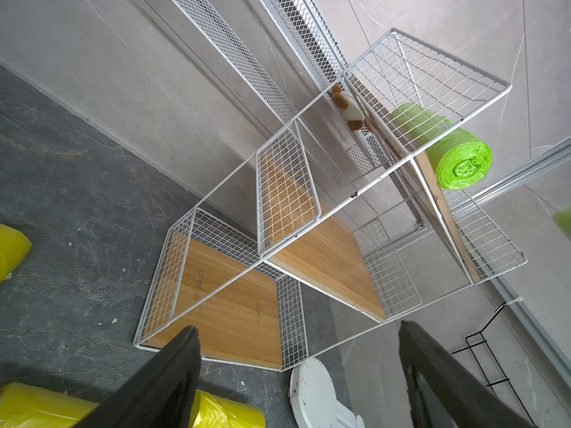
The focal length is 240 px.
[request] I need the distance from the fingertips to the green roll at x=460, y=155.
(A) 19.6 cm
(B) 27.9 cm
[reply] A
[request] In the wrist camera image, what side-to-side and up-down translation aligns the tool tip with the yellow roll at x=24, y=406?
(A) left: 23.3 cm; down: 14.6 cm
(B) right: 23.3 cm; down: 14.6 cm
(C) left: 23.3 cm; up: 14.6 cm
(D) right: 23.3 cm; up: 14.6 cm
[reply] A
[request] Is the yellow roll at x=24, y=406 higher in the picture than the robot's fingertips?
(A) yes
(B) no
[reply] B
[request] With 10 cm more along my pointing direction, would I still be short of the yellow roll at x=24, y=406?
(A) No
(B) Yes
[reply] A
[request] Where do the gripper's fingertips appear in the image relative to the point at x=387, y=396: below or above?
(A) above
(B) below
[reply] A
